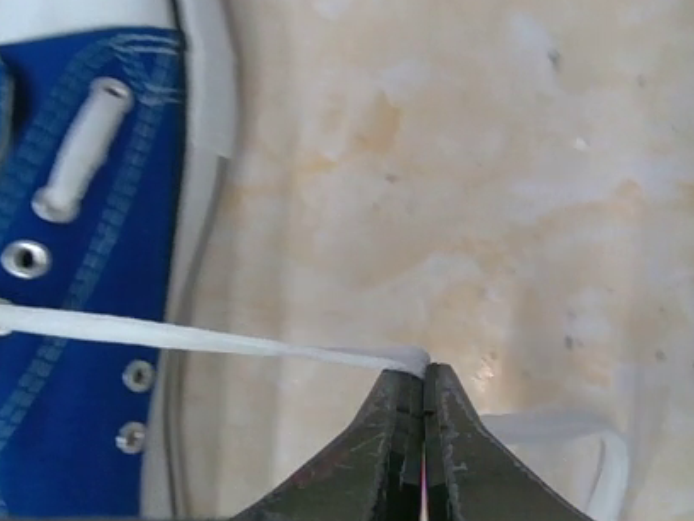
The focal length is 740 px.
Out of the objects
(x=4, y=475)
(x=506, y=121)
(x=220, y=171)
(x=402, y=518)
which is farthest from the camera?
(x=220, y=171)

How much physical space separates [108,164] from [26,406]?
0.216 ft

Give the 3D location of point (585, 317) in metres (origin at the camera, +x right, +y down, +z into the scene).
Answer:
(0.068, 0.016, 0.203)

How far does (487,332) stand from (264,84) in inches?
4.29

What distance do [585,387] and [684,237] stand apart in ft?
0.17

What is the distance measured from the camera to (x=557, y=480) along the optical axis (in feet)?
0.66

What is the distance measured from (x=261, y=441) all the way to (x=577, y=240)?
11.6 centimetres

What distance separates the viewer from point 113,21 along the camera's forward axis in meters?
0.22

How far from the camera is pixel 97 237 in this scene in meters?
0.20

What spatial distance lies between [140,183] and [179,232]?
2.0cm

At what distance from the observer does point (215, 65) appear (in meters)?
0.23

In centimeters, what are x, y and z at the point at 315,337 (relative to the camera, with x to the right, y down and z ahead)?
(-0.9, 2.4, 23.2)

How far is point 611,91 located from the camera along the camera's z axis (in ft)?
0.68

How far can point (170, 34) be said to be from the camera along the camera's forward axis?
0.22 meters

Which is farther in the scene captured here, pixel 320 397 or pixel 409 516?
pixel 320 397

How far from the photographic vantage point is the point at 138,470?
0.21 meters

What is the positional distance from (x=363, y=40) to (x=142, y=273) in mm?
99

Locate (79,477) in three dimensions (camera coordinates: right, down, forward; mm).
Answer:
(-70, 57, 202)

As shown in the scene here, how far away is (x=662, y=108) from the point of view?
20.1 centimetres

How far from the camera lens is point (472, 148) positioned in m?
0.22

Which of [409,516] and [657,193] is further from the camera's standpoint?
[657,193]

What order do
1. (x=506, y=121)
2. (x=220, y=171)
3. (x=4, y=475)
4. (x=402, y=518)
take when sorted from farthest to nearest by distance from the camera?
1. (x=220, y=171)
2. (x=506, y=121)
3. (x=4, y=475)
4. (x=402, y=518)

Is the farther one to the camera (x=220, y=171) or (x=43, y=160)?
(x=220, y=171)
